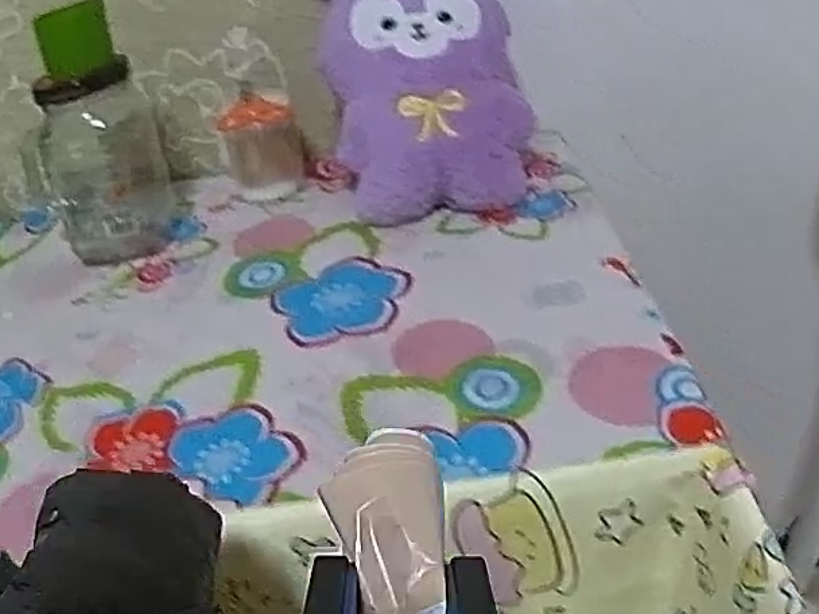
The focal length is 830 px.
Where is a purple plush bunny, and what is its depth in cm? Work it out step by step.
Pixel: (411, 50)
Opposite edges: (337, 95), (509, 64)
Size in pixels = √((509 − 337)² + (95 − 64)²) = 175 px
Real size ≈ 12.4 cm
Distance = focal length × real size / size in pixels = 830 × 12.4 / 175 = 58.8 cm
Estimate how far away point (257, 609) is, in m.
0.235
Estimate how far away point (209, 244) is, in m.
0.584
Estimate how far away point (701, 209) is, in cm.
74.0
